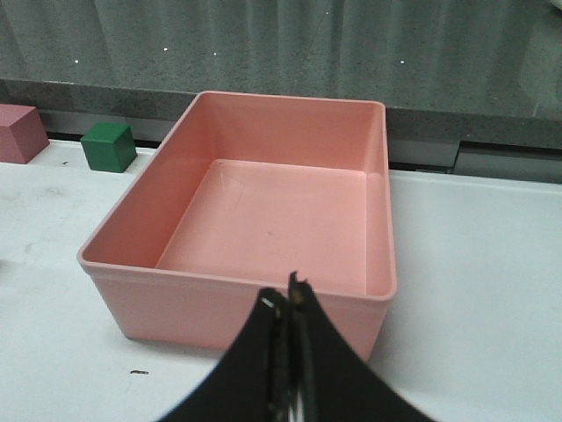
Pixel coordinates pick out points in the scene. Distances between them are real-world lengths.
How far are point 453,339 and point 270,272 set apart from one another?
0.18 m

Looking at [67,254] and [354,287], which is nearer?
[354,287]

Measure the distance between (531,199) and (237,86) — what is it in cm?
41.0

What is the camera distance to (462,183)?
57.7 centimetres

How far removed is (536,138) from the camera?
0.53 metres

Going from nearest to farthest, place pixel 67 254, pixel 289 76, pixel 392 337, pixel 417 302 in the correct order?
pixel 392 337
pixel 417 302
pixel 67 254
pixel 289 76

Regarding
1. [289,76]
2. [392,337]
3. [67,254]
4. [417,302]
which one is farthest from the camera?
[289,76]

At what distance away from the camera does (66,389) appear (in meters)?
0.35

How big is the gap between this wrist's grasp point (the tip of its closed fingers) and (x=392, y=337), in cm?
30.7

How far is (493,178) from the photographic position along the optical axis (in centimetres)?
58.4

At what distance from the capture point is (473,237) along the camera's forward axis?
49.5cm

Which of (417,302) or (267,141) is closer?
(417,302)

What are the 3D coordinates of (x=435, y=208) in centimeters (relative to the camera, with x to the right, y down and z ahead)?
(19.5, 1.0, 53.6)

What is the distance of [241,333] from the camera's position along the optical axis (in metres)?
0.09

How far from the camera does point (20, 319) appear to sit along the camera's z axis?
1.344 ft

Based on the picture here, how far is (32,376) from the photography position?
1.195 ft

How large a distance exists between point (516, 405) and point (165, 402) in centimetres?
27.7

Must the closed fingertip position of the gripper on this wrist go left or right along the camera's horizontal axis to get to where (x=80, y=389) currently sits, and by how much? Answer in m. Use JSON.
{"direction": "left", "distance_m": 0.164}

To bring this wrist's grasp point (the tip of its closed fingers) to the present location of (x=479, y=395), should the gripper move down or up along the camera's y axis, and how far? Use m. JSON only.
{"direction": "down", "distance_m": 0.124}

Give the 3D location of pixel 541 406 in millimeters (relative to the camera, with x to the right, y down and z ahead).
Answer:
(207, 162, 342)

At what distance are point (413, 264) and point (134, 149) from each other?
409mm

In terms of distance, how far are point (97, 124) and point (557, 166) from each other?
618 mm

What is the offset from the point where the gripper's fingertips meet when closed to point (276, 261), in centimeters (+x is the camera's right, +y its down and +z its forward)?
(-0.5, 3.3, 34.5)

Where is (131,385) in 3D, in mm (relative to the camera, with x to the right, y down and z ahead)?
(-120, 151, 357)

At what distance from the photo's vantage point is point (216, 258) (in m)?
0.47

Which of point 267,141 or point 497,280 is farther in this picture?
point 267,141

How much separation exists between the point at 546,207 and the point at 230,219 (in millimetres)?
388
